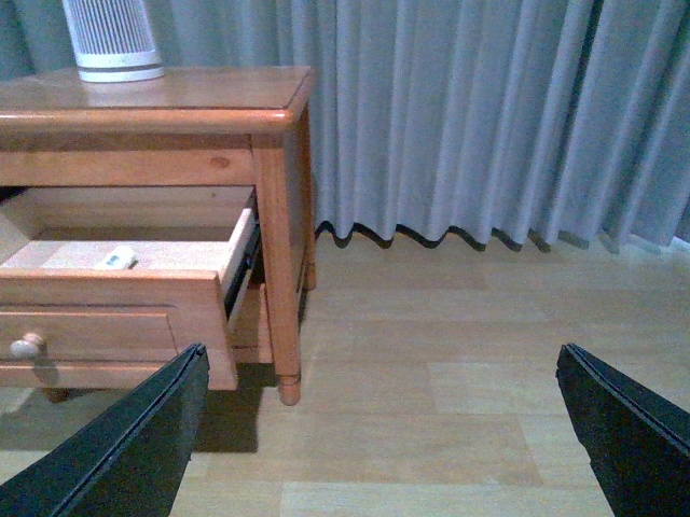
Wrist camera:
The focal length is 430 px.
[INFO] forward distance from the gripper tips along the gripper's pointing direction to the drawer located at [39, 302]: 24 cm
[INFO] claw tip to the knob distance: 42 cm
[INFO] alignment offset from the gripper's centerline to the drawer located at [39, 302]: left: 28 cm and down: 15 cm
